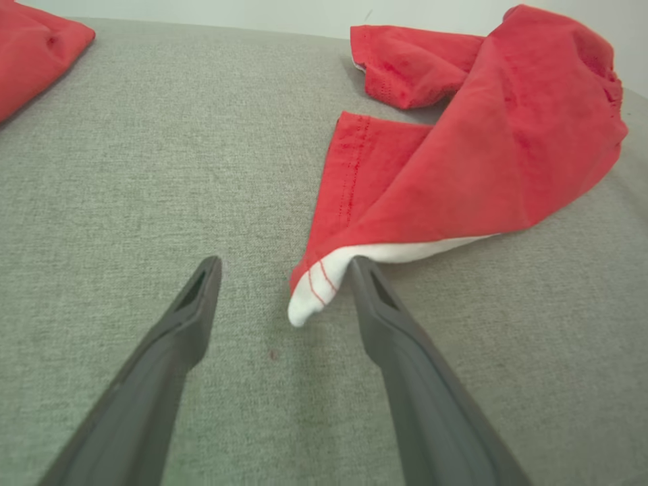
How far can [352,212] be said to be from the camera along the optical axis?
0.516ft

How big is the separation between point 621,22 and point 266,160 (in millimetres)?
825

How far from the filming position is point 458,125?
0.157 metres

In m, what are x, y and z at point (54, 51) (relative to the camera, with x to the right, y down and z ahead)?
(-0.176, -0.126, 0.185)

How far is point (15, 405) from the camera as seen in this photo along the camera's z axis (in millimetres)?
85

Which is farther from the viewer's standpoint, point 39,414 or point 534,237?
point 534,237

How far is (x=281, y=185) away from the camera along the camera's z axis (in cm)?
16.3

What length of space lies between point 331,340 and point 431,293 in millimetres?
51

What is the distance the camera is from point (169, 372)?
0.219 ft

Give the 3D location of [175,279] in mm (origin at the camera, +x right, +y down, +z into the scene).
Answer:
(-58, 14, 122)

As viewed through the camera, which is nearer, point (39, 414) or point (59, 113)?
point (39, 414)

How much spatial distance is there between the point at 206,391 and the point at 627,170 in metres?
0.318

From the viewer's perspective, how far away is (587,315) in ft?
0.534

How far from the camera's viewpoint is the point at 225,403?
101mm

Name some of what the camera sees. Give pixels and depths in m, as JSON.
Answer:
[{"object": "grey cushion", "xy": [53, 203], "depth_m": 0.126}]

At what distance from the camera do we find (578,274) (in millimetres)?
177

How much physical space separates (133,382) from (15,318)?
0.078 m

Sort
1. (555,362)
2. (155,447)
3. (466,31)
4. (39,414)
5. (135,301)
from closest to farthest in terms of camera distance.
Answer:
(155,447)
(39,414)
(135,301)
(555,362)
(466,31)
